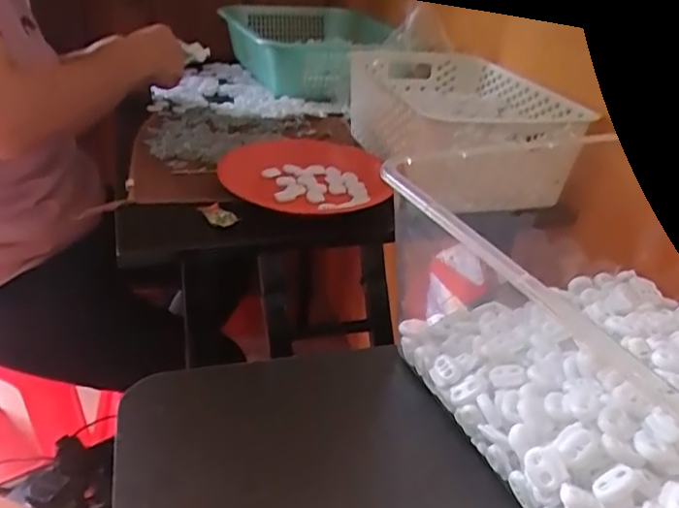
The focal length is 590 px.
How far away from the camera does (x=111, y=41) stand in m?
0.940

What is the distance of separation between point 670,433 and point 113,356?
73.3cm

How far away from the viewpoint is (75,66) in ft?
2.134

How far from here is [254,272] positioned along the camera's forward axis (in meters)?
0.641

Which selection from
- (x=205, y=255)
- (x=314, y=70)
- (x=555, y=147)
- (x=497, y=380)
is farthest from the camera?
(x=314, y=70)

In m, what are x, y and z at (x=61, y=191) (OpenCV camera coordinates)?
(-0.414, -0.093, 0.879)

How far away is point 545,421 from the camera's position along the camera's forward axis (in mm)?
332

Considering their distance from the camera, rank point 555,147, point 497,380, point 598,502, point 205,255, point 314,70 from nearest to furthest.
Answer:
point 598,502 < point 497,380 < point 205,255 < point 555,147 < point 314,70

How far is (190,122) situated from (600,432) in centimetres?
71.1

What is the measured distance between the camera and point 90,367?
2.765 feet

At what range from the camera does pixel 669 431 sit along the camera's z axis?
1.006ft

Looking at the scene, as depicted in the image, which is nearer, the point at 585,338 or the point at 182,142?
the point at 585,338

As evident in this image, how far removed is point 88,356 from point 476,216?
1.881 ft

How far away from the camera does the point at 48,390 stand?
36.41 inches

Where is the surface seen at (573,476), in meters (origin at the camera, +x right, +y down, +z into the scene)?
(0.122, 0.116, 0.306)

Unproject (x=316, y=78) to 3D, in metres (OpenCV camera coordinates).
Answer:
(-0.039, -0.301, 1.010)

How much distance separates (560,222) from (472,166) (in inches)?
5.73

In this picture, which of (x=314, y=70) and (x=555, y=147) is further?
(x=314, y=70)

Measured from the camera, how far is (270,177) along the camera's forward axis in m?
0.701

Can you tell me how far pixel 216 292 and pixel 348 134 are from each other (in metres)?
0.360

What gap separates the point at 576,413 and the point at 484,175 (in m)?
0.361

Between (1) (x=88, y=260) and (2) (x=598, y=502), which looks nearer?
(2) (x=598, y=502)

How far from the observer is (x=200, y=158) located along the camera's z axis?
0.734m
